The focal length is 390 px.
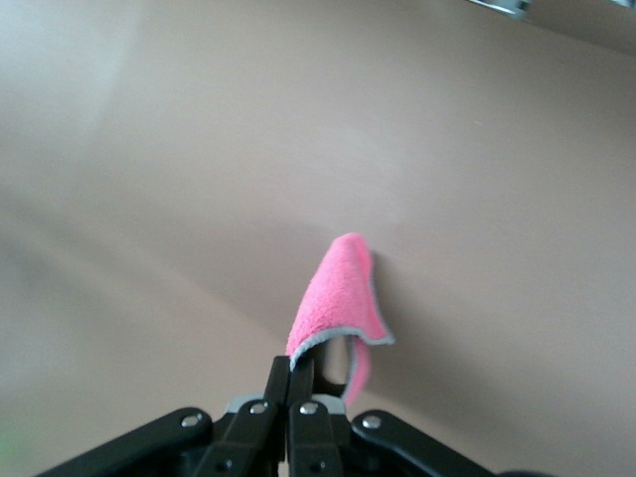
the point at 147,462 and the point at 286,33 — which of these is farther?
the point at 286,33

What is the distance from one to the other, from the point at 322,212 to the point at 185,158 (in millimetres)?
207

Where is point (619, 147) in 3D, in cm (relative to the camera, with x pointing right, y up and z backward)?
(30.6, 9.5, -39.0)

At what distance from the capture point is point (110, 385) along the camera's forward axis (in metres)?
0.54

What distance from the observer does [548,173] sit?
406 millimetres

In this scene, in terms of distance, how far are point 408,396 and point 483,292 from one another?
144 mm

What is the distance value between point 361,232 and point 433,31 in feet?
0.81

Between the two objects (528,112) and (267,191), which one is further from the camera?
(267,191)

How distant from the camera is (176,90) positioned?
1.725 feet

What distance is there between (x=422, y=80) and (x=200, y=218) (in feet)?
1.07

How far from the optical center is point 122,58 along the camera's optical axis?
1.806 feet

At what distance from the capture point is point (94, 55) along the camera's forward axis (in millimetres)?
563

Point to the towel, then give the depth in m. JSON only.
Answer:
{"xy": [339, 303], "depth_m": 0.173}

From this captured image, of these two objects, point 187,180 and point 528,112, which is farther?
point 187,180

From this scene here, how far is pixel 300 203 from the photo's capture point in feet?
1.56

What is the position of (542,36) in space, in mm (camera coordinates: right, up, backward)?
(239, 220, -411)

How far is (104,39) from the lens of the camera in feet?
1.83

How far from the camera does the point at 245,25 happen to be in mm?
502
